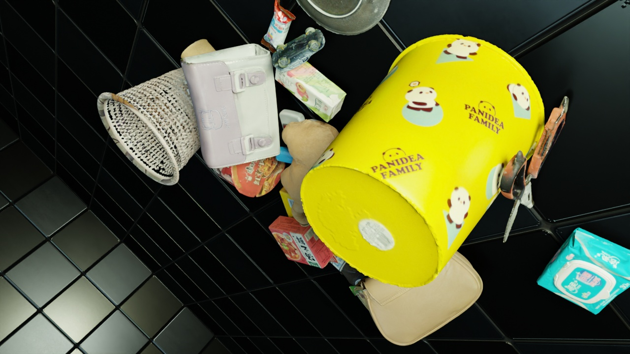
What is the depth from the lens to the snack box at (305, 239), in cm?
98.4
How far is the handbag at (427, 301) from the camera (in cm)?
82.7
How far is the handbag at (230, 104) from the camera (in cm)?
80.2
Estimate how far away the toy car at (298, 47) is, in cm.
70.2
